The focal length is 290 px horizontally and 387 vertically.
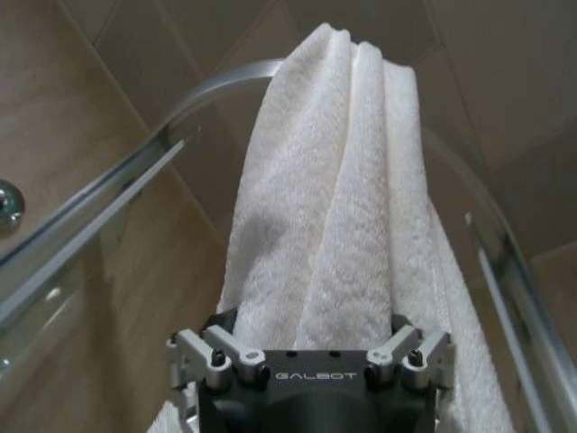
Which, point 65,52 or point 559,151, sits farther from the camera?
point 65,52

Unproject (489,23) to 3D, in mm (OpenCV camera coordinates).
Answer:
(457, -339, 676)

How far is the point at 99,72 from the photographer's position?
3.275 feet

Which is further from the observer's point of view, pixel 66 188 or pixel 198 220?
pixel 198 220

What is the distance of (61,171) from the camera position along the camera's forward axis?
0.809 meters

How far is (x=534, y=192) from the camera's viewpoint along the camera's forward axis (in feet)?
2.631

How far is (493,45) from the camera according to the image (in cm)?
69.0

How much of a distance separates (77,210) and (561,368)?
0.626m

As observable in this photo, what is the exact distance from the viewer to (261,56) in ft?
2.797

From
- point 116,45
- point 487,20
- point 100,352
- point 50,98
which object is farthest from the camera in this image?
point 116,45

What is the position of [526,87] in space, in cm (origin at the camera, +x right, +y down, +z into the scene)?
(56.8, -23.9, 70.7)

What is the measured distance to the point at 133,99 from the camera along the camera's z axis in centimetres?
103.3

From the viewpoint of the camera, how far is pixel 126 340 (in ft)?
2.684

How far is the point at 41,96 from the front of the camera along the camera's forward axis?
0.830 meters

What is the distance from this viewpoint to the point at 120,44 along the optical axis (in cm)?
96.0

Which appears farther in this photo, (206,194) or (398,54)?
(206,194)

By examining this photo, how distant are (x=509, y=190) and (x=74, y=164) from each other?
4.059 feet

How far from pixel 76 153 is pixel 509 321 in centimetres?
105.4

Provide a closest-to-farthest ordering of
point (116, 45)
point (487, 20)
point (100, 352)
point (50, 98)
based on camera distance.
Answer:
point (487, 20) < point (100, 352) < point (50, 98) < point (116, 45)

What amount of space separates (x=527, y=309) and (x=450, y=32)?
1.746ft

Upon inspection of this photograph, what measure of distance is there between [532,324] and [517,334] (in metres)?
0.051

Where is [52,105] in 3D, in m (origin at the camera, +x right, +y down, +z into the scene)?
(-0.690, -0.244, 0.845)

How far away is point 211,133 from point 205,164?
3.82 inches
